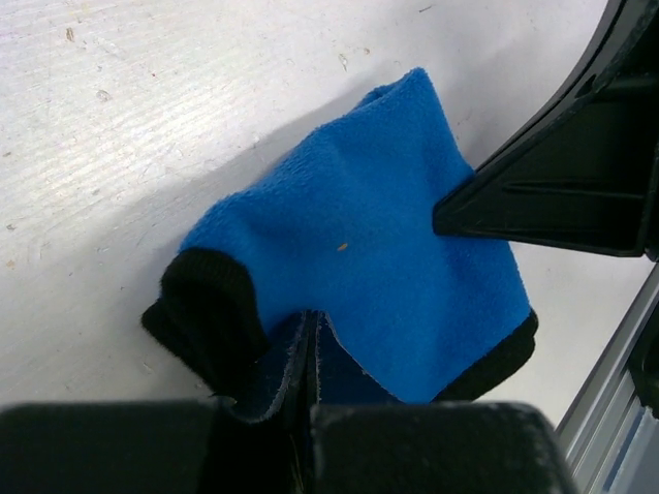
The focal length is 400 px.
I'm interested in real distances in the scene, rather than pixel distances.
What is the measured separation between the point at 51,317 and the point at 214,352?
0.049 m

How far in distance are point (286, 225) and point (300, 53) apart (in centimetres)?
7.9

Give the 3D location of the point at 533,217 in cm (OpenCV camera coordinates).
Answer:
(8.7, -1.3, 17.0)

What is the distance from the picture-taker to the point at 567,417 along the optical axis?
10.90 inches

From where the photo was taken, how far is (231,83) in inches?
5.86

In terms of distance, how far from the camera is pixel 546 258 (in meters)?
0.262

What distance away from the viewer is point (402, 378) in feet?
0.556

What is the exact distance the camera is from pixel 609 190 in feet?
0.493

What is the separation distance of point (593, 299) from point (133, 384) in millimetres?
310

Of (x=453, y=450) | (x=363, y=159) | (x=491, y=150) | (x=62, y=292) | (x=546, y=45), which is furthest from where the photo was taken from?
(x=546, y=45)

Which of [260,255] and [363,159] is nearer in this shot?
[260,255]

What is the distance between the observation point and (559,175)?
0.521 feet

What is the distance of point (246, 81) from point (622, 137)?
14.0 cm

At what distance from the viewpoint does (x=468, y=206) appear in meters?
0.178

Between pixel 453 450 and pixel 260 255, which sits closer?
pixel 453 450

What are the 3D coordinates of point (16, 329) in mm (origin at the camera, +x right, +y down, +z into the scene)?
(-90, 23, 115)

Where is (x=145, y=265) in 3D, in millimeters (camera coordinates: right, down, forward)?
(-61, 6, 133)

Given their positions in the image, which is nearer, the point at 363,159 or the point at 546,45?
the point at 363,159

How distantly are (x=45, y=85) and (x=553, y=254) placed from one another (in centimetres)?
28.1

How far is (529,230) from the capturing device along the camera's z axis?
172mm

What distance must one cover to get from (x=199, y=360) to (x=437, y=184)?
120mm

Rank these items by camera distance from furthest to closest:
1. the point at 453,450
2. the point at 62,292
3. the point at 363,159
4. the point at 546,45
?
the point at 546,45, the point at 363,159, the point at 62,292, the point at 453,450

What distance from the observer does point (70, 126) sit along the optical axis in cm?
12.2
